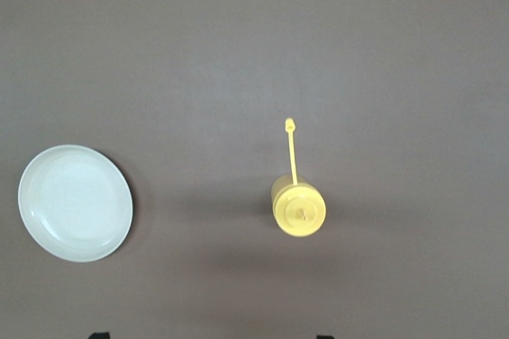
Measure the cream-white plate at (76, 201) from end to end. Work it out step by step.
Actual size ≈ 20.0 cm
Opposite edges: (48, 149), (102, 257)
Size in pixels = √((102 - 48)² + (257 - 149)²) = 121 px
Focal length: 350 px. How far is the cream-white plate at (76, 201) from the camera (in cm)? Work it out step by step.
Distance from the camera = focal length × actual size / size in pixels = 350 × 20.0 / 121 = 57.9 cm
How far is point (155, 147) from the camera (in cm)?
57.7
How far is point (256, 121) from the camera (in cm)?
55.9
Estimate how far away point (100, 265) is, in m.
0.63
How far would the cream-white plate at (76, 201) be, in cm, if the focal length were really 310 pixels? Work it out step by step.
Distance from the camera = focal length × actual size / size in pixels = 310 × 20.0 / 121 = 51.2 cm
